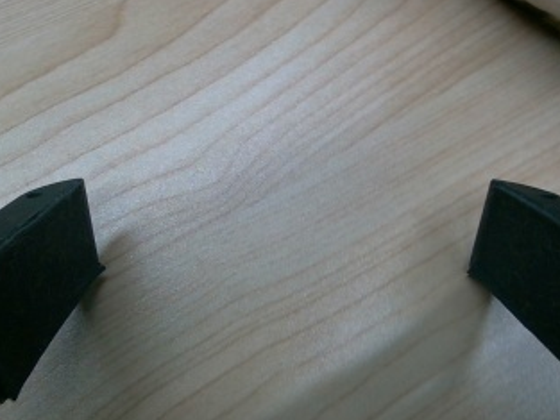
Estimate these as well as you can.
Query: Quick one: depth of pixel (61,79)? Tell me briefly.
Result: That's 4.5 inches.
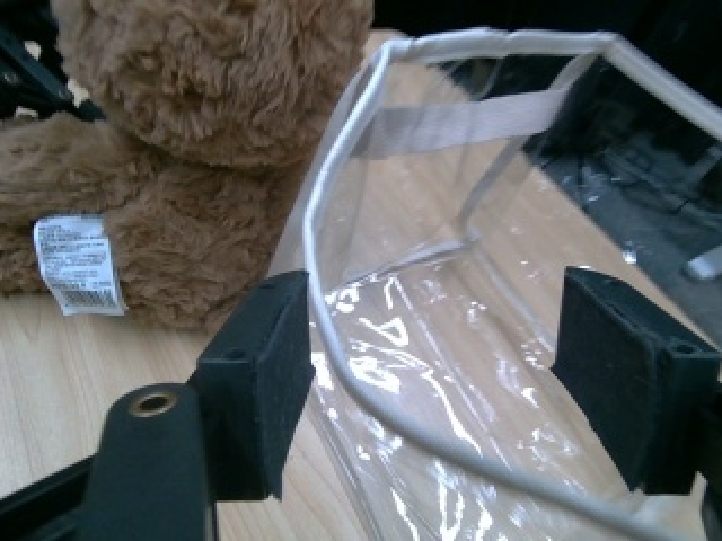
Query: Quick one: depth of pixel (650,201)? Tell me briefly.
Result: That's 65.0 inches.
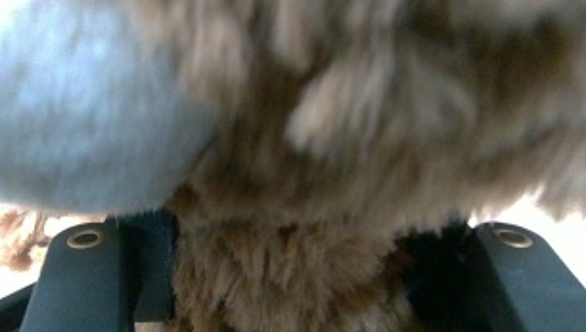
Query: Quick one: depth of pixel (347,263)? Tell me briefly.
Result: That's 3.2 inches.
